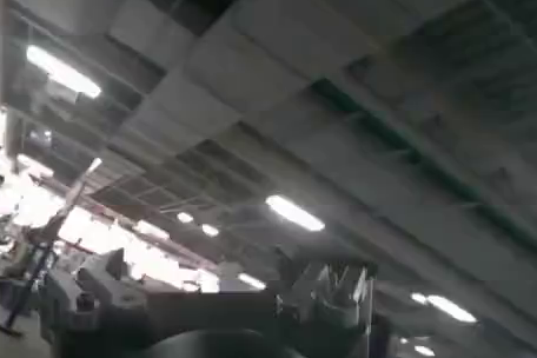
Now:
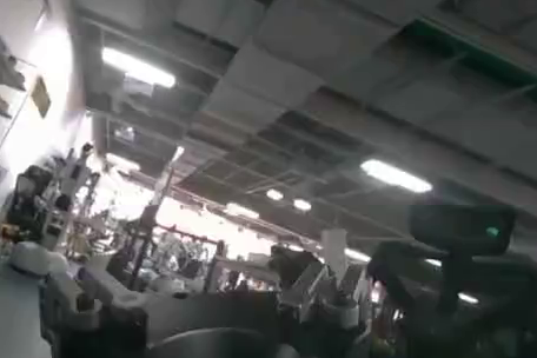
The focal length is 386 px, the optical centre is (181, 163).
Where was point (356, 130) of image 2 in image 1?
[265, 166]
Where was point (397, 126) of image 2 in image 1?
[301, 168]
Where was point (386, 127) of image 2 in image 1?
[292, 168]
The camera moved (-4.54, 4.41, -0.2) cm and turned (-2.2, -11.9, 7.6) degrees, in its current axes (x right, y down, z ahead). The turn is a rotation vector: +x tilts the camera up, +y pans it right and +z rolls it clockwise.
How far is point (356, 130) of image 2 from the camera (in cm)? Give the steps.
Same point in image 1: (265, 166)
Lens distortion: small
Without the rotation = (265, 166) rotated by (2.2, 11.9, -7.6) degrees = (353, 133)
Disparity in x = 353 − 356 = -3 px, too small to triangulate
Depth by eye ≈ 419.6 cm
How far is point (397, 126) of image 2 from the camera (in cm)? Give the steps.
Same point in image 1: (301, 168)
Lens distortion: small
Without the rotation = (301, 168) rotated by (2.2, 11.9, -7.6) degrees = (395, 130)
Disparity in y = 130 − 126 = 4 px, too small to triangulate
Depth by eye ≈ 424.6 cm
